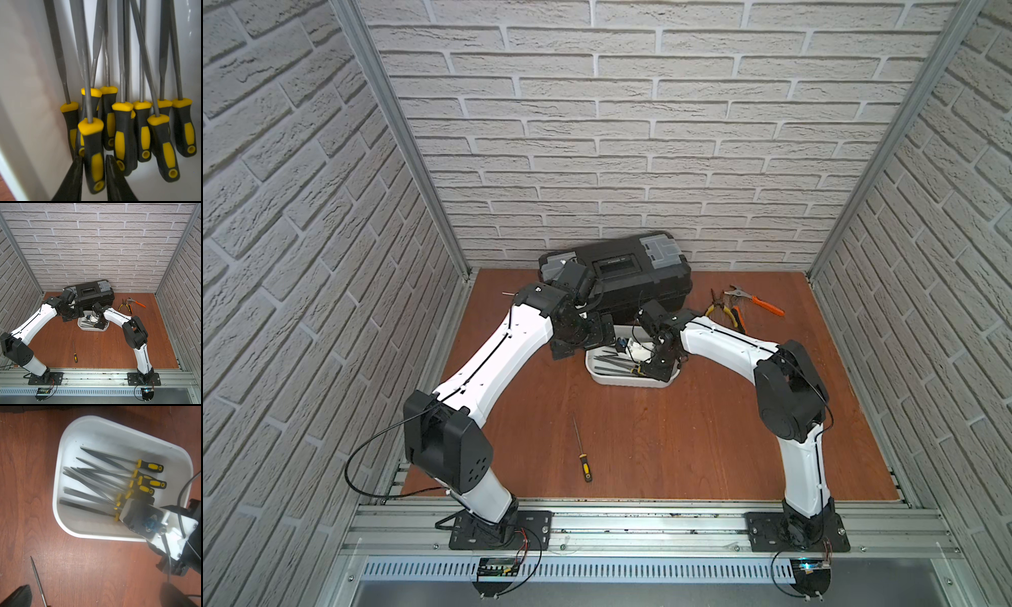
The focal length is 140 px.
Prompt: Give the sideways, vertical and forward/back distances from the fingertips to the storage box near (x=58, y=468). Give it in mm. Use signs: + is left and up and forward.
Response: 53, 49, 133

